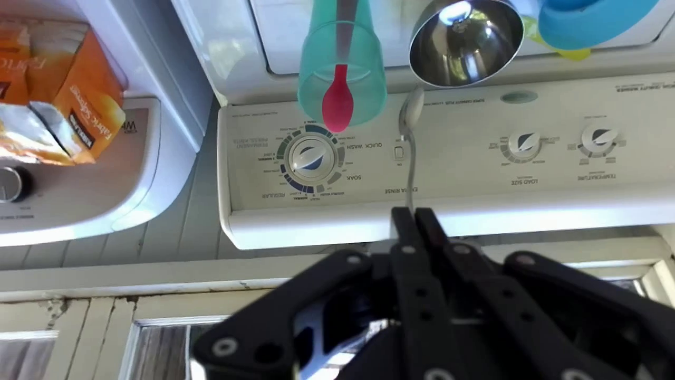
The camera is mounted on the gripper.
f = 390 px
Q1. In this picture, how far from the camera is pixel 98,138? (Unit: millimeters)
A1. Its depth is about 482 mm.

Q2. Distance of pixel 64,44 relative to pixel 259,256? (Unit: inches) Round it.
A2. Approximately 20 in.

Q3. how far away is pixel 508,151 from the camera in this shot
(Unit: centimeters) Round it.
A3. About 52 cm from the camera.

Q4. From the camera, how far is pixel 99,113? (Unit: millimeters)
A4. Looks like 482 mm.

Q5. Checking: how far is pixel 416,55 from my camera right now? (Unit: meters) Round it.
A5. The depth is 0.44 m.

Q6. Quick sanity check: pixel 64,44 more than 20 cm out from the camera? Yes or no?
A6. yes

